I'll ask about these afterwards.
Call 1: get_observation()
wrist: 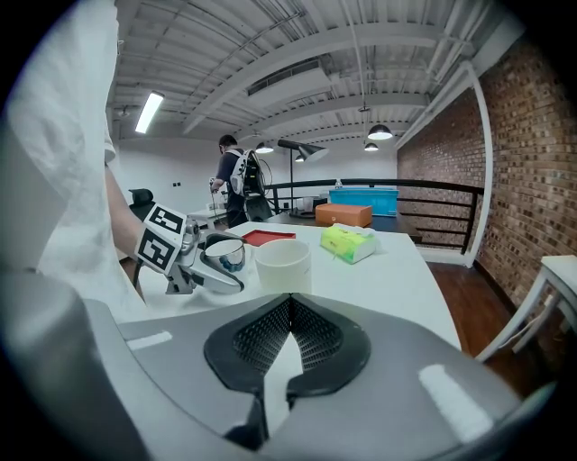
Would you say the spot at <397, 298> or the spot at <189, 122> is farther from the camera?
spot at <189, 122>
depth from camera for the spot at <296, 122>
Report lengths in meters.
3.58
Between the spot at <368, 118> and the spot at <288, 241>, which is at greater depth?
spot at <368, 118>
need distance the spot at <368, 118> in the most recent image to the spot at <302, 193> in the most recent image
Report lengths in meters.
3.33
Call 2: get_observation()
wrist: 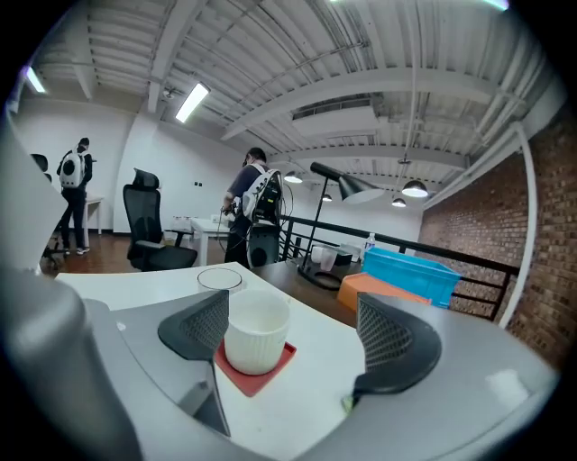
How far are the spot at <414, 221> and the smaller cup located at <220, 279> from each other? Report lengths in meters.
5.68
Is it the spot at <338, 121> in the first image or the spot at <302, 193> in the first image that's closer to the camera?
spot at <338, 121> in the first image
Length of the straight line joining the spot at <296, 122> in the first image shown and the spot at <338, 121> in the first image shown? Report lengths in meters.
1.36
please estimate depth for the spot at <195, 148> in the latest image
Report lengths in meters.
2.77
